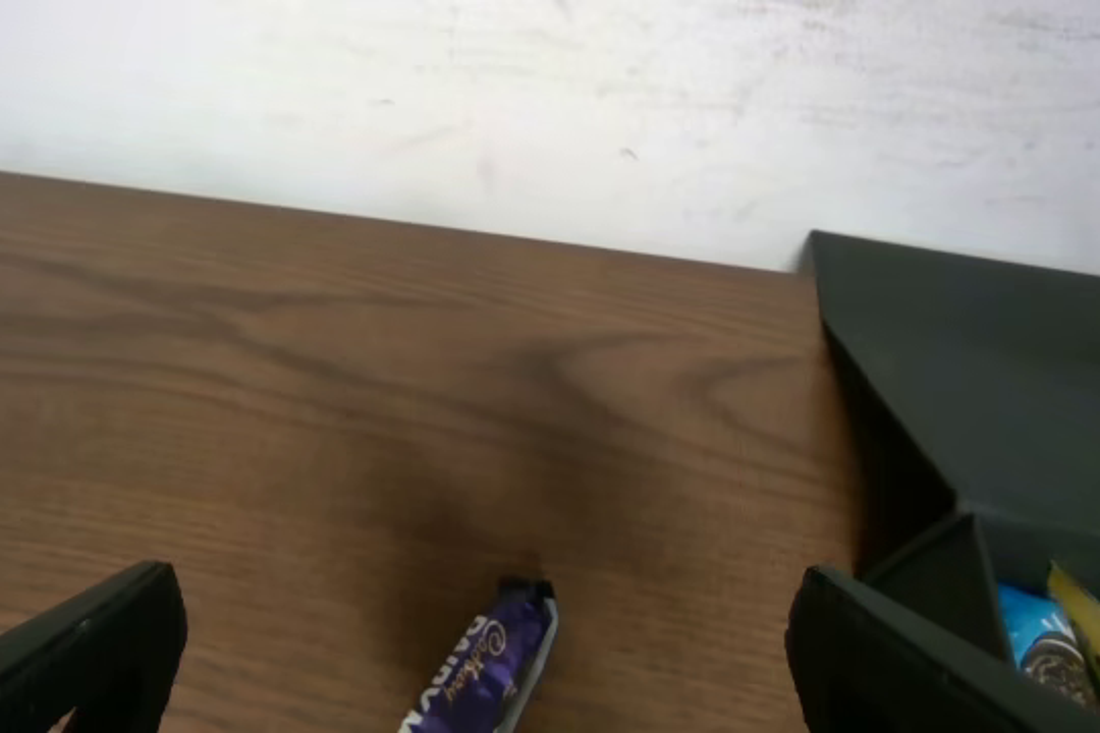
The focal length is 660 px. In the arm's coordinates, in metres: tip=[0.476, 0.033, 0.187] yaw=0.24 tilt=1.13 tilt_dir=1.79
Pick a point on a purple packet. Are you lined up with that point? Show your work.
Purple packet: at (473, 699)
Going straight down, the gripper lands: below the picture
Gap right in the picture ≈ 0.005 m
Gap up in the picture ≈ 0.021 m
Picture right, in the arm's axes = (cos(yaw), sin(yaw)) = (cos(0.24), sin(0.24)) = (0.971, 0.238)
Picture up, in the arm's axes = (-sin(yaw), cos(yaw)) = (-0.238, 0.971)
Move = gap right × picture right + gap up × picture up = 0.005 × (0.971, 0.238) + 0.021 × (-0.238, 0.971) = (0.000, 0.022) m
New position = tip + move = (0.476, 0.033) + (0.000, 0.022) = (0.476, 0.055) m
Length of the move = √(0.000² + 0.022²) = 0.022 m
Lined up (within 0.02 m)? 0.022 ≥ 0.02, so no
